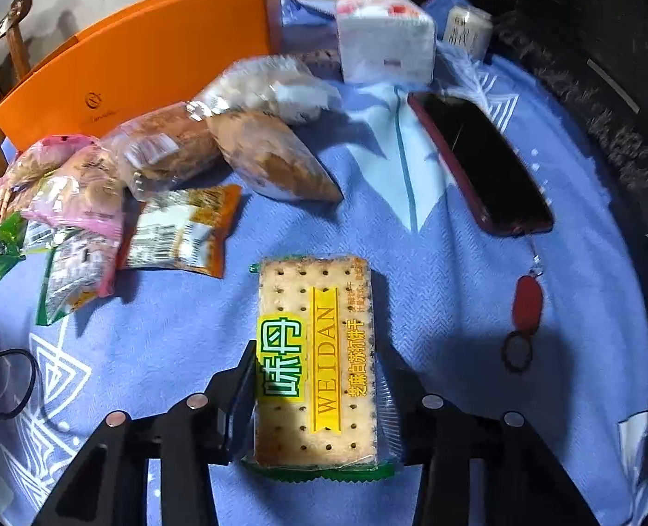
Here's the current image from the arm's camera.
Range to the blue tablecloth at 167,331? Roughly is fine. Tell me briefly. 13 centimetres, roughly.
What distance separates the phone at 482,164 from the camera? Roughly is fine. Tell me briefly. About 18 centimetres.
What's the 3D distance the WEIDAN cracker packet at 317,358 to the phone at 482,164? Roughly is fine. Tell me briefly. Somewhere around 18 centimetres.
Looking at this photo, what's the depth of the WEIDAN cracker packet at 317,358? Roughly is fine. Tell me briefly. The depth is 10 centimetres.
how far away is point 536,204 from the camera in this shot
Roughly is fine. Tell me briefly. It's roughly 17 centimetres from the lens.
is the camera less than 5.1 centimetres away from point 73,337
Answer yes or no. No
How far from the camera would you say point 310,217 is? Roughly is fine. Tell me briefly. Somewhere near 16 centimetres.
